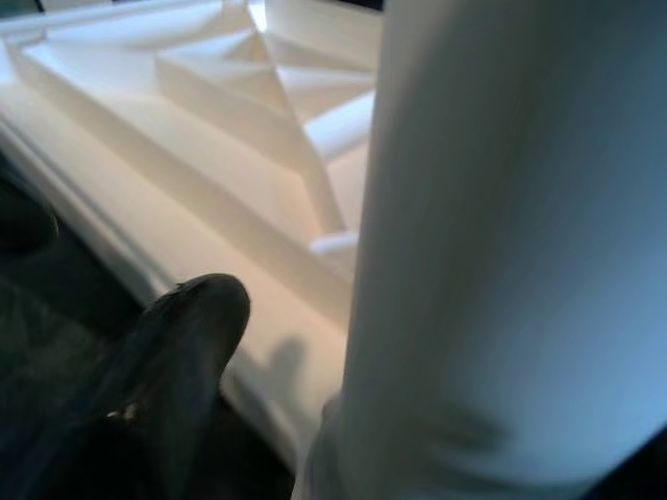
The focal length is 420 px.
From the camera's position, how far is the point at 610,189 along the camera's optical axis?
4.8 cm

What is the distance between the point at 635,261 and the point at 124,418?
0.069 meters

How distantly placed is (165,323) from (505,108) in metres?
0.061

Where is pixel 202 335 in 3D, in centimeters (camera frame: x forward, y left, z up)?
(7.5, 2.3, -1.6)

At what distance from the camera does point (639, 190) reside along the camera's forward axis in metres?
0.047

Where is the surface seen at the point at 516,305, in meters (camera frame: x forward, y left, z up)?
(0.057, -0.025, -0.008)

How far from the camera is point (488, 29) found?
0.149ft

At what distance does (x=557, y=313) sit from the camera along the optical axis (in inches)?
2.24

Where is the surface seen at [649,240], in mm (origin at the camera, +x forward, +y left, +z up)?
(49, -37, 1)

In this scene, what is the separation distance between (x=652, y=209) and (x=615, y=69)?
0.017 metres

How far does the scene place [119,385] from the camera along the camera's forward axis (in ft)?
0.199

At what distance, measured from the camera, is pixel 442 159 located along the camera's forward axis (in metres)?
0.045

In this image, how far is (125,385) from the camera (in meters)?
0.060

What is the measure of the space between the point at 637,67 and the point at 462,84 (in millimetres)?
17

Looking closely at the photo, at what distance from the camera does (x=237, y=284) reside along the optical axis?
95 millimetres

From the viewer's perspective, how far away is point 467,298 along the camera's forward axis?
5.7cm
